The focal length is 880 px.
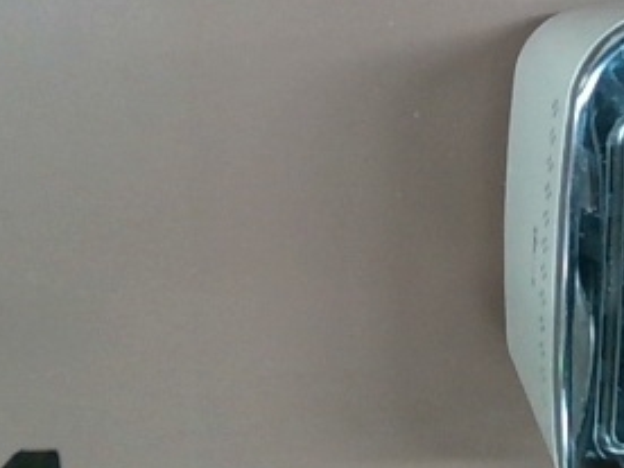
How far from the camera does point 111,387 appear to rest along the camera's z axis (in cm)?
60.5

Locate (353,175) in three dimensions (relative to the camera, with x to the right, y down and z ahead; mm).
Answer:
(28, -38, 557)

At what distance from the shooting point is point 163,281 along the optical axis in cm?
58.4

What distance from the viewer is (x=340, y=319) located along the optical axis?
0.58 m

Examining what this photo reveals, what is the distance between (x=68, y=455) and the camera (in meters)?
0.62

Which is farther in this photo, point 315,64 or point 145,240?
point 145,240

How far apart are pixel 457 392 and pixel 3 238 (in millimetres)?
314

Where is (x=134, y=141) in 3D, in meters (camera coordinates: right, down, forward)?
(-0.111, -0.059, 0.561)

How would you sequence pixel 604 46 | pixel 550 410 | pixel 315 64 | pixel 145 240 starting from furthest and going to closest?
pixel 145 240
pixel 315 64
pixel 550 410
pixel 604 46

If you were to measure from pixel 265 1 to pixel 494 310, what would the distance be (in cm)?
24.8

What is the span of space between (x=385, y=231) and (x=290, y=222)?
6.1cm

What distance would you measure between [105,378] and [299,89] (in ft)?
0.77

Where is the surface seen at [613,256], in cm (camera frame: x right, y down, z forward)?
(13.3, 1.0, 37.6)

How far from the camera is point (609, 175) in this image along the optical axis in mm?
367

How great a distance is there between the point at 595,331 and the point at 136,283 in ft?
1.02

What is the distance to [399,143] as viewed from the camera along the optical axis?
0.55m

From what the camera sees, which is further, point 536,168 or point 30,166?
point 30,166

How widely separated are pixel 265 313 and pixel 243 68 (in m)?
0.16

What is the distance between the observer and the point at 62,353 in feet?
1.97

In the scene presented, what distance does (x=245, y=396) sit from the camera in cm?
60.2

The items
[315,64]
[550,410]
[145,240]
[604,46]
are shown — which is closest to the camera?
[604,46]

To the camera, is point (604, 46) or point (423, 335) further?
point (423, 335)

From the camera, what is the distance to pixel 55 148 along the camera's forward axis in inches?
22.25
